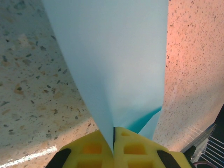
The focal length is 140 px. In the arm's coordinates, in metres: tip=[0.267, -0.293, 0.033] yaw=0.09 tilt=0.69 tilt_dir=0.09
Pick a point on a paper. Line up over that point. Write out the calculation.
Paper: at (112, 52)
Spot straight below the gripper: (96, 117)
Offset right in the picture ≈ 0.017 m
Offset up in the picture ≈ 0.049 m
Picture right, in the arm's axes = (cos(yaw), sin(yaw)) = (cos(0.09), sin(0.09)) = (0.996, 0.090)
Picture up, in the arm's axes = (-sin(yaw), cos(yaw)) = (-0.090, 0.996)
Move = offset right · picture right + offset up · picture up = 0.017 · (0.996, 0.090) + 0.049 · (-0.090, 0.996) = (0.013, 0.050) m
Target = tip + move = (0.267, -0.293) + (0.013, 0.050) = (0.280, -0.243) m
Length of the move = √(0.013² + 0.050²) = 0.052 m
Lined up before moving (within 0.02 m)? 0.052 ≥ 0.02, so no
